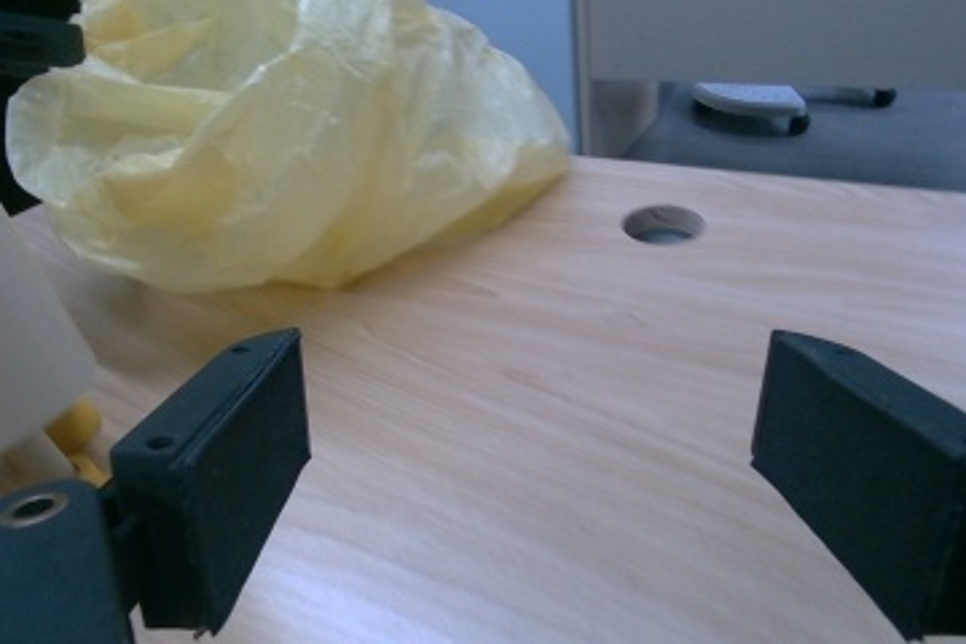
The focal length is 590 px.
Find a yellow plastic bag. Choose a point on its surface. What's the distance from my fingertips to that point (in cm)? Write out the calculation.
Where the fingertips would meet: pixel (524, 355), depth ≈ 11.2 cm
Yellow plastic bag: pixel (272, 140), depth ≈ 30.4 cm
Forward = object depth − fingertip depth = 30.4 − 11.2 = 19.2 cm
Right of the fingertips ≈ -11.7 cm
Down from the fingertips ≈ -10.1 cm
Total distance = √(forward² + right² + down²) = √(19.2² + (-11.7)² + (-10.1)²) = 24.6 cm
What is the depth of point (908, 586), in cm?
7.0
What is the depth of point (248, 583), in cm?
21.1
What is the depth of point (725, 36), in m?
1.266
